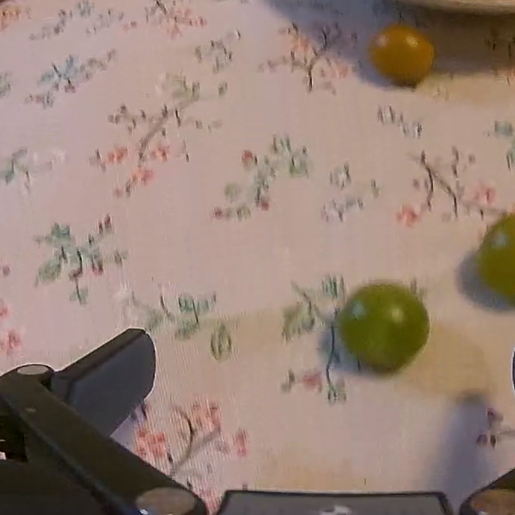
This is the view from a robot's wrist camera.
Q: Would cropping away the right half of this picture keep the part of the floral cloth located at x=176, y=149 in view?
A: Yes.
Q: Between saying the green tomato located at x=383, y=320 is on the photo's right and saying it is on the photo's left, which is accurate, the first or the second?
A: The first.
